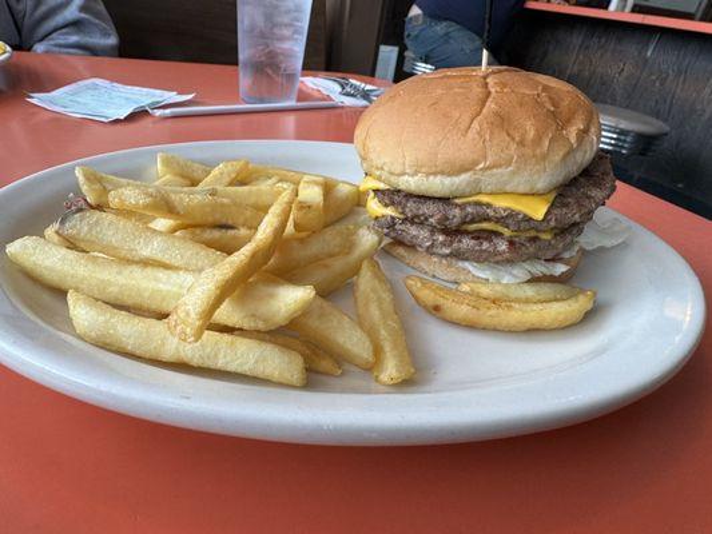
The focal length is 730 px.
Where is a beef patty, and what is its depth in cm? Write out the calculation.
Pixel: (557, 214)
Endpoints: (378, 200), (613, 190)
Apparent size = sqrt((613 - 378)**2 + (200 - 190)**2) = 235 px
Real size ~ 11.1 cm
Distance = focal length * real size / apparent size = 730 * 11.1 / 235 = 34.5 cm
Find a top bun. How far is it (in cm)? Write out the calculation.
Pixel: (477, 134)
Endpoints: (354, 136), (600, 128)
Apparent size = sqrt((600 - 354)**2 + (136 - 128)**2) = 246 px
Real size ~ 11.5 cm
Distance = focal length * real size / apparent size = 730 * 11.5 / 246 = 34.1 cm
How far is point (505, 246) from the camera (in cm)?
34.3
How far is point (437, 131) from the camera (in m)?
0.340
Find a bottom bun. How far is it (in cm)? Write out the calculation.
Pixel: (461, 273)
Endpoints: (384, 248), (573, 273)
Apparent size = sqrt((573 - 384)**2 + (273 - 248)**2) = 191 px
Real size ~ 9.4 cm
Distance = focal length * real size / apparent size = 730 * 9.4 / 191 = 35.9 cm
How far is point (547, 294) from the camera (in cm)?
30.6
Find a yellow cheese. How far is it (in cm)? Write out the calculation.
Pixel: (490, 199)
Endpoints: (361, 184), (549, 206)
Apparent size = sqrt((549 - 361)**2 + (206 - 184)**2) = 189 px
Real size ~ 8.7 cm
Distance = focal length * real size / apparent size = 730 * 8.7 / 189 = 33.6 cm
